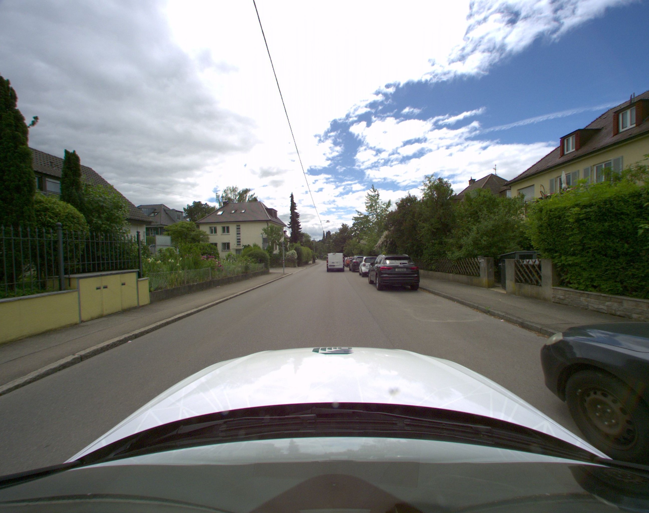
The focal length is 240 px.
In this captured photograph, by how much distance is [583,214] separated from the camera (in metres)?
5.56

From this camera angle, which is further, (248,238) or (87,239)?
(248,238)

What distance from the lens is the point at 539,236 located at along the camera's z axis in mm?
6822

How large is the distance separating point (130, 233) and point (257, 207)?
36.0 metres

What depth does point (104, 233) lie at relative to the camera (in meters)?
6.99

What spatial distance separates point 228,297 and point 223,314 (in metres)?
2.95

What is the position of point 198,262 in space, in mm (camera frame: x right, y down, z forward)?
(-6416, 344, 11936)

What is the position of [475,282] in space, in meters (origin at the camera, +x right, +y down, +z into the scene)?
(6.11, 1.15, 10.12)

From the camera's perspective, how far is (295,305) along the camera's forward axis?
7418 mm

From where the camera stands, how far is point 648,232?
172 inches

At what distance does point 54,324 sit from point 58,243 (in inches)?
73.2

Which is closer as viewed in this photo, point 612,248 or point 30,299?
point 30,299

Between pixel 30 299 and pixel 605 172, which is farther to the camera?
pixel 605 172

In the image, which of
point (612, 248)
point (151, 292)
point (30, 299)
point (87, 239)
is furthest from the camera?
point (151, 292)

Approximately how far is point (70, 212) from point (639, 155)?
12.0 metres

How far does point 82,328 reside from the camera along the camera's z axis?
5.14 m

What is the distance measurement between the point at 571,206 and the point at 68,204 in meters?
12.2

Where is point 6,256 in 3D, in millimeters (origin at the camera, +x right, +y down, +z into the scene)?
(-6396, 25, 4820)

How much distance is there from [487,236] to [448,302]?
4342 mm

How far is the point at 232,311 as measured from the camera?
22.8ft

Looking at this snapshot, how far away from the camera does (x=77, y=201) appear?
6.54 metres

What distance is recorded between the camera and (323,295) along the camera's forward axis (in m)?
9.15

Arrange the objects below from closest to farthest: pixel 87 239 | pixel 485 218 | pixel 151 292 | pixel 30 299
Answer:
pixel 30 299, pixel 87 239, pixel 151 292, pixel 485 218
